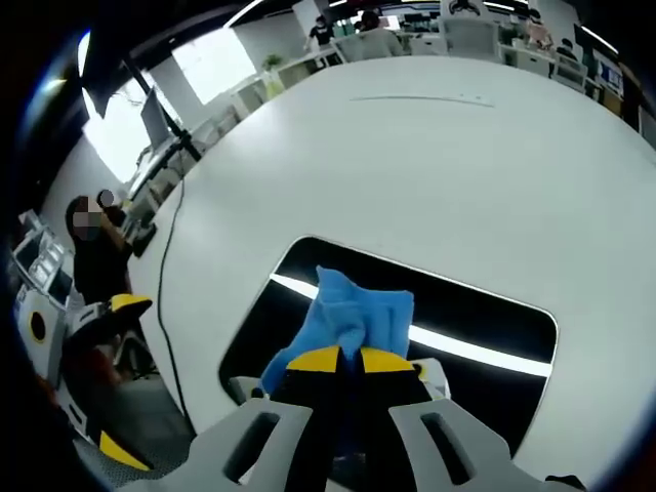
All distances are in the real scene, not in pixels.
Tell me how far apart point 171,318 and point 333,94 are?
0.57 meters

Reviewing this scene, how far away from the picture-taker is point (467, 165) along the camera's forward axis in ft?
0.61

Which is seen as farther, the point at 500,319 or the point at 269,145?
the point at 269,145

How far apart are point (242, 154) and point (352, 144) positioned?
0.26 m

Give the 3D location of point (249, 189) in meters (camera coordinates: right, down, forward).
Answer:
(-0.131, -0.091, 0.291)

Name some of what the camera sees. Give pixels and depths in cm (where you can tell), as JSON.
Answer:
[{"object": "mirror", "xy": [482, 323]}, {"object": "cloth", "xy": [354, 320], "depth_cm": 11.2}]

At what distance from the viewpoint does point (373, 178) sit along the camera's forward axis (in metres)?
0.21

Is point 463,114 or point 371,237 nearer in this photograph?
point 371,237

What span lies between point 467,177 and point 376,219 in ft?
0.34

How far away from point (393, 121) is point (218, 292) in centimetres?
32.4

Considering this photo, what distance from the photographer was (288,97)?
0.58 meters

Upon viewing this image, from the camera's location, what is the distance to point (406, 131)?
0.816ft

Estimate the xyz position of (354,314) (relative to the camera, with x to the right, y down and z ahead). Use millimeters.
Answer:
(8, 34, 113)

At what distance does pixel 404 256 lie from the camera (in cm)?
15.8

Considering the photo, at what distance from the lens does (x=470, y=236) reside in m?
0.15

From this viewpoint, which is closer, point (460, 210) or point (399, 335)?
point (399, 335)

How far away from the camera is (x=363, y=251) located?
16.6cm

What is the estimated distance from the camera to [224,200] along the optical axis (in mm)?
304
